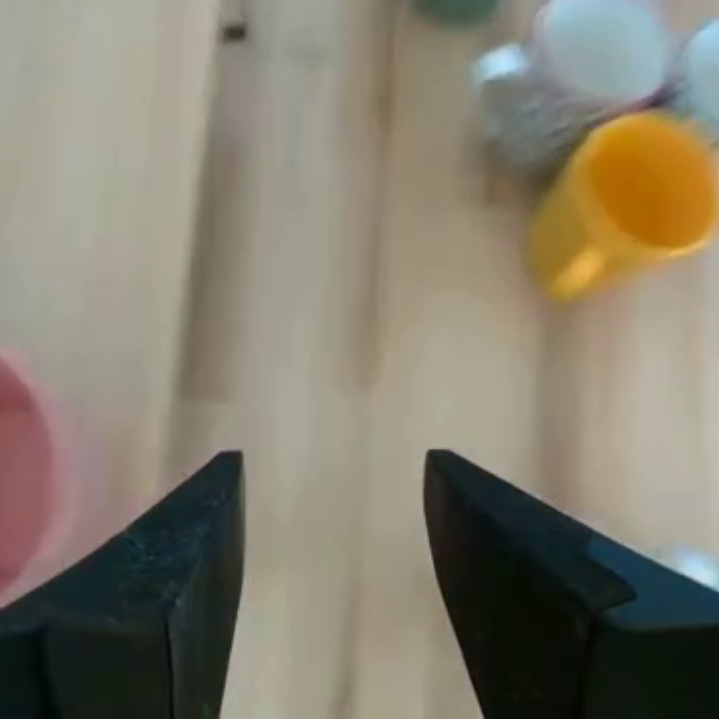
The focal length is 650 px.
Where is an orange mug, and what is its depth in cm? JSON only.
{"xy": [630, 216], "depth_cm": 43.0}
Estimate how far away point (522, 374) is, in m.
0.44
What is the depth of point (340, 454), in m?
0.43
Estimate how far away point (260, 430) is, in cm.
43.0
